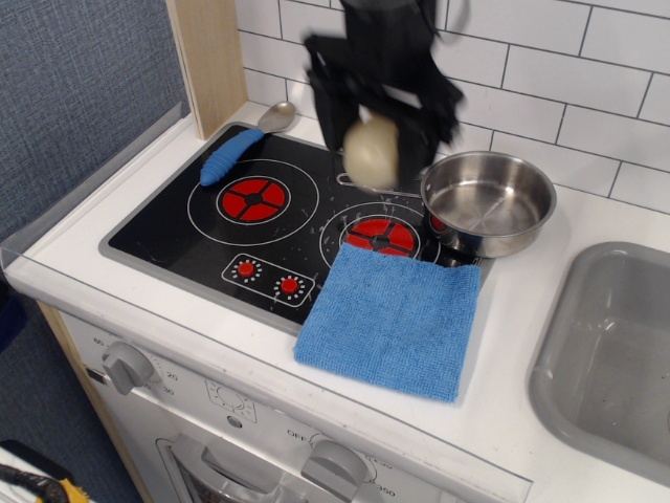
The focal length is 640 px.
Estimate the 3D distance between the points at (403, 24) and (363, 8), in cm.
2.8
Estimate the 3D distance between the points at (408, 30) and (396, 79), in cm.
2.5
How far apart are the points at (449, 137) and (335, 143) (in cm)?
8.2
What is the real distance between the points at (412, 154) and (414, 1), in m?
0.08
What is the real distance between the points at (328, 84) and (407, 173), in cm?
6.8
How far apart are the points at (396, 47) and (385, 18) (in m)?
0.02
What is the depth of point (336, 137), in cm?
39.2
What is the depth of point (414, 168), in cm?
35.7
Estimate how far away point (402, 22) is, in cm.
31.7
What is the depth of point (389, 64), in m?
0.33
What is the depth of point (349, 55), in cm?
33.7
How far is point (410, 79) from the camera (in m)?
0.33
